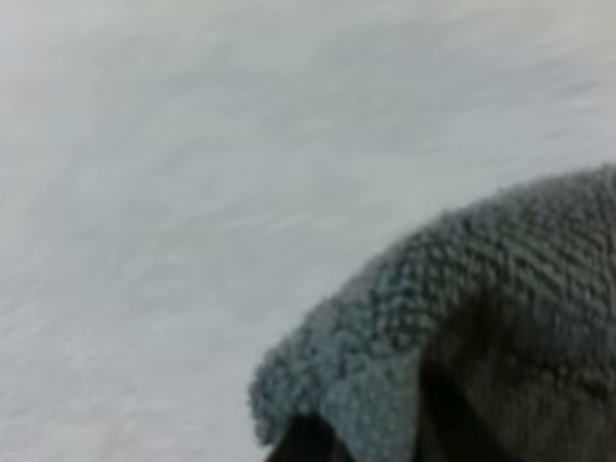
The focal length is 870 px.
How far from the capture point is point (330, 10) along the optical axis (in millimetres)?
466

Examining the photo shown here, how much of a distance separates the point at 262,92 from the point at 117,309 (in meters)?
0.14

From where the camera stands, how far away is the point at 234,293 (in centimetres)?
43.1

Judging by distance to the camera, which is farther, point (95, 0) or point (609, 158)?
point (95, 0)

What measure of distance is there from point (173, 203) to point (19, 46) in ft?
0.55

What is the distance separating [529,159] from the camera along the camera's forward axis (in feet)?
1.29

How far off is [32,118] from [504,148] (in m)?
0.28

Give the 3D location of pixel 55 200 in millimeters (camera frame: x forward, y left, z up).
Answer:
(497, 142, 17)

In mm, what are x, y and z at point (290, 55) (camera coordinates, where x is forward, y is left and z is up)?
(467, 9, 94)

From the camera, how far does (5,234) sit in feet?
1.65

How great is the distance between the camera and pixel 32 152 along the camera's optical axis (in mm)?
516

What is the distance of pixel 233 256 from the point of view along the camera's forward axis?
439mm

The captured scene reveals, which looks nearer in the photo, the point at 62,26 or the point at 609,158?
the point at 609,158

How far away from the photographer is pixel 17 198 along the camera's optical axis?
508 mm

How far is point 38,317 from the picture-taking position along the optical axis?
0.47 metres

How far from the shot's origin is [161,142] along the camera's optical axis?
0.48 m

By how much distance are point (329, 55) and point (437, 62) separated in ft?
0.20

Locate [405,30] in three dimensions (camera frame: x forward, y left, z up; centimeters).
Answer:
(44.4, -4.9, 10.2)

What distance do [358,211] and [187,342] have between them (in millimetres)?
106

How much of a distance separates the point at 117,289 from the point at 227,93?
4.71 inches
